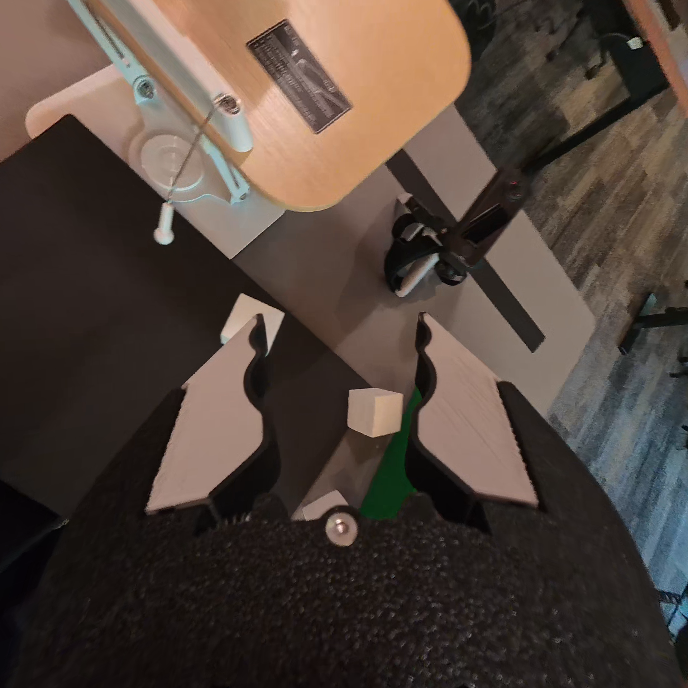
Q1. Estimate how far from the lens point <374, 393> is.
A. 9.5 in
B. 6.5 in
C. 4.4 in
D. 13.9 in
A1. D. 13.9 in

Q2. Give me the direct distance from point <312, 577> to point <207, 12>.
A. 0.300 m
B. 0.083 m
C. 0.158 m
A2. A. 0.300 m

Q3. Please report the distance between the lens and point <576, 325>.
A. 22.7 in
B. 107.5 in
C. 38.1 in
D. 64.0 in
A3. A. 22.7 in

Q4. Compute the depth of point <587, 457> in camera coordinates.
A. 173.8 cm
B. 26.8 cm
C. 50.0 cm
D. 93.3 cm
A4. A. 173.8 cm

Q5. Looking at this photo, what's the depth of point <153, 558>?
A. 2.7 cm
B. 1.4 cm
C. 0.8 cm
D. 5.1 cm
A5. D. 5.1 cm

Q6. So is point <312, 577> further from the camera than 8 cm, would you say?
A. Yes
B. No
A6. B. No

